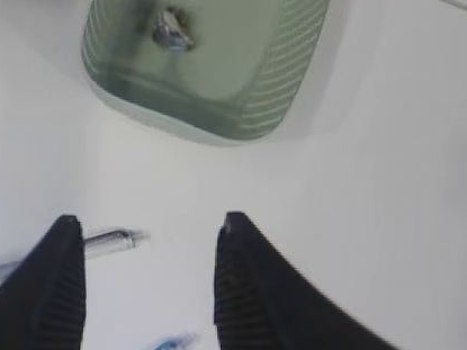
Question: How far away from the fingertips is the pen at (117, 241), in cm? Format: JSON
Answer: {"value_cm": 30.5}

